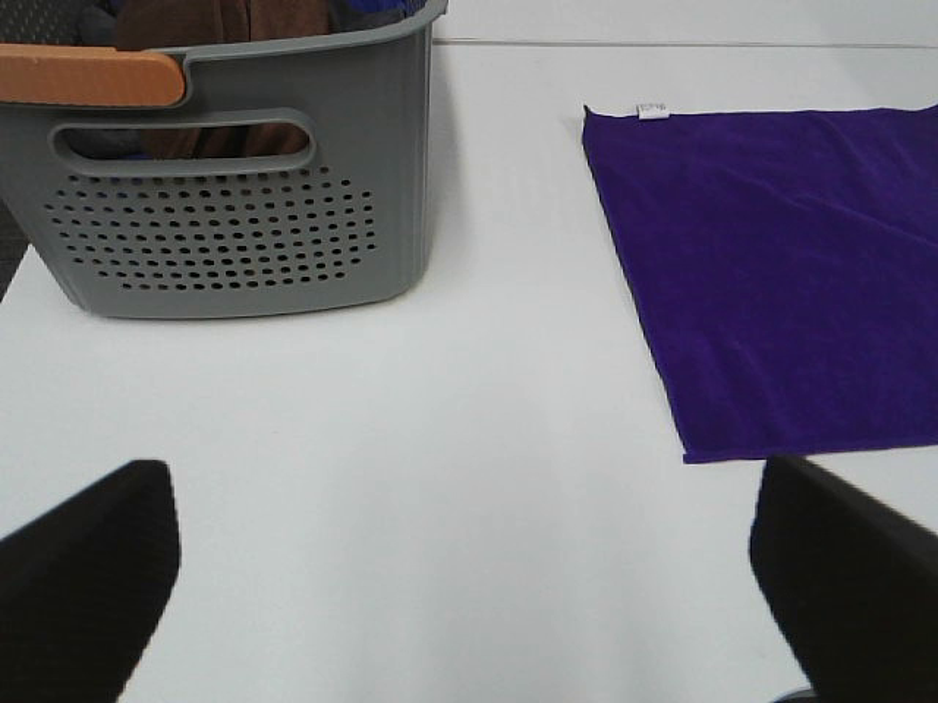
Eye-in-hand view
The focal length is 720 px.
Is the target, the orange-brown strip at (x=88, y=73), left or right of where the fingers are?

left

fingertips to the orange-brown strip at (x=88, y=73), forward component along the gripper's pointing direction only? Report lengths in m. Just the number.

0.223

